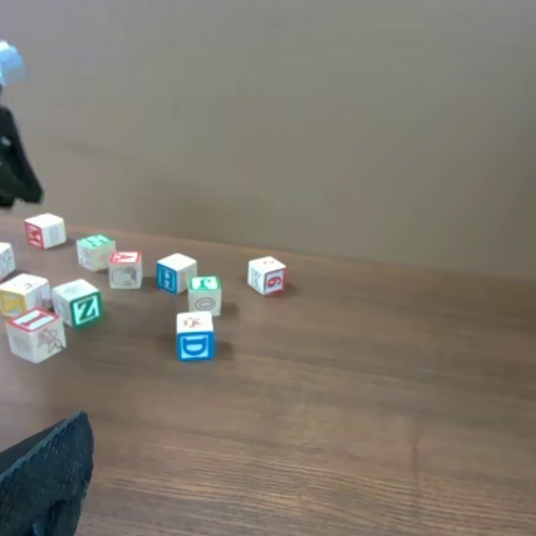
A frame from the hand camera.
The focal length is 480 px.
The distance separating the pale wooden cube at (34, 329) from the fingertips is 35.7 cm.
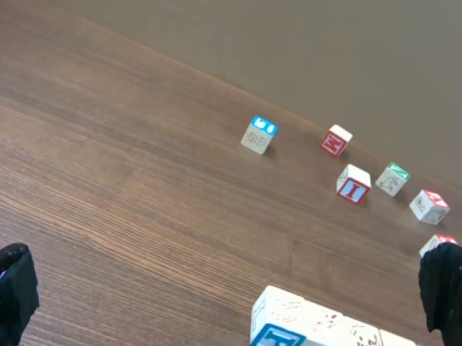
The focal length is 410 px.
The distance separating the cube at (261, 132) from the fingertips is 38.5 cm.
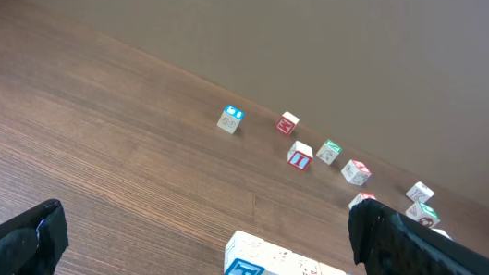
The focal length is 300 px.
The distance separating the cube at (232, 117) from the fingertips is 38.8 cm.
